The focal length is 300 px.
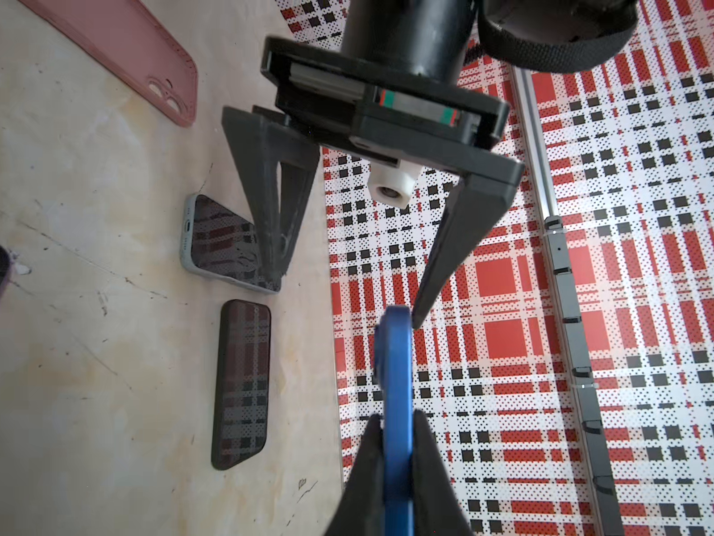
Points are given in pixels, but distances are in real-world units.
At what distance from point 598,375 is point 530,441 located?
16.7 cm

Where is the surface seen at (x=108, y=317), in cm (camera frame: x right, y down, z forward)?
(-16.7, 3.1, 22.7)

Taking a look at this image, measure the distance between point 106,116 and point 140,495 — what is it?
0.837 ft

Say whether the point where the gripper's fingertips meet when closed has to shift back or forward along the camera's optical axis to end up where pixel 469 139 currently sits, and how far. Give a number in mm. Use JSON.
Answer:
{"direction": "forward", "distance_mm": 19}

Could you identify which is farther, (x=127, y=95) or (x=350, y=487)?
(x=127, y=95)

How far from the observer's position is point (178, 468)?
10.31 inches

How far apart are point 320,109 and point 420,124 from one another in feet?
0.174

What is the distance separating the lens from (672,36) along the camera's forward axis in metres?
0.530

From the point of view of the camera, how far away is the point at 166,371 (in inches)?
10.30

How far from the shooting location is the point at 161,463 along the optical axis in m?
0.248

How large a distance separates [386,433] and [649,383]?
65.1 centimetres

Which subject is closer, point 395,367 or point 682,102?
point 395,367

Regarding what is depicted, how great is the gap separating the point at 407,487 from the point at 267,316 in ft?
1.082

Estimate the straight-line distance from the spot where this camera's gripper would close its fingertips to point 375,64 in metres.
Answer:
0.124

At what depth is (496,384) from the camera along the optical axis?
1.824 ft

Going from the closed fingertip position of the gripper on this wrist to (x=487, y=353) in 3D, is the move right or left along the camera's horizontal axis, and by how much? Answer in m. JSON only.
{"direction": "right", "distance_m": 0.251}

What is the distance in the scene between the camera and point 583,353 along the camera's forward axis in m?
0.476

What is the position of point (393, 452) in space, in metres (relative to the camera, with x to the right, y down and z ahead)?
(0.010, 0.044, 0.076)

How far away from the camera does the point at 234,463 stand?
307 millimetres

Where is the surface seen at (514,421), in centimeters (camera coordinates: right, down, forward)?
(29.8, 26.9, 53.7)

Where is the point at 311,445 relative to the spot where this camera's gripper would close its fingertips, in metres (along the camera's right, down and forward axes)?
(-0.075, 0.204, 0.378)

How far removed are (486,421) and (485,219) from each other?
56.1cm

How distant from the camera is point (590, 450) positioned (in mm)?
456

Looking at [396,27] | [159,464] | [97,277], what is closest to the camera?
[396,27]

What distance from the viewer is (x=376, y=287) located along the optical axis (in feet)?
2.186

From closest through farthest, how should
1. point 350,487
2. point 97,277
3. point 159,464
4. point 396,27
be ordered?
point 350,487
point 396,27
point 97,277
point 159,464

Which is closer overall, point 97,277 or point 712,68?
point 97,277
